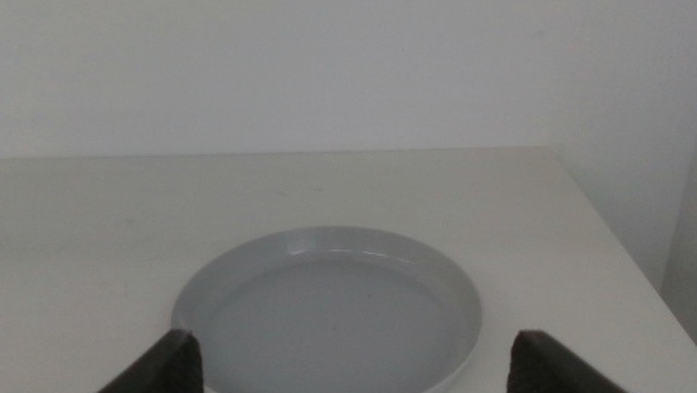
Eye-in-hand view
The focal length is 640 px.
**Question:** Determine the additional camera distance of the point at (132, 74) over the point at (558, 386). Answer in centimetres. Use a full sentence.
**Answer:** From the viewpoint, the point at (132, 74) is farther than the point at (558, 386) by approximately 52.5 cm.

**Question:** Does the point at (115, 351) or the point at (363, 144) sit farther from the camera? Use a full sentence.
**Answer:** Between the point at (115, 351) and the point at (363, 144), the greater distance from the camera belongs to the point at (363, 144).

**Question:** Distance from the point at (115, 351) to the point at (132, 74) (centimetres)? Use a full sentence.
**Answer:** The point at (132, 74) and the point at (115, 351) sit about 33.2 cm from each other.

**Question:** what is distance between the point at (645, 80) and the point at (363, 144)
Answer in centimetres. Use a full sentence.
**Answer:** In the real scene, the point at (645, 80) and the point at (363, 144) are separated by 27.3 cm, point to point.

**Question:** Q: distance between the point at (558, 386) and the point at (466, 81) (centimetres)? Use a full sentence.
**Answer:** The point at (466, 81) lies at a distance from the point at (558, 386) of about 55.5 cm.

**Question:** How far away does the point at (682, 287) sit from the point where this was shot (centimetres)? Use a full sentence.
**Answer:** Along the camera's viewing axis, the point at (682, 287) is 67.2 cm out.

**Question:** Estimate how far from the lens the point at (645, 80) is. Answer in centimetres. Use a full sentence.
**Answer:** In this image, the depth of the point at (645, 80) is roughly 62.9 cm.

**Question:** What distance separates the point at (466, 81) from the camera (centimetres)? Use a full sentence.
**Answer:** In camera coordinates, the point at (466, 81) has a depth of 62.8 cm.

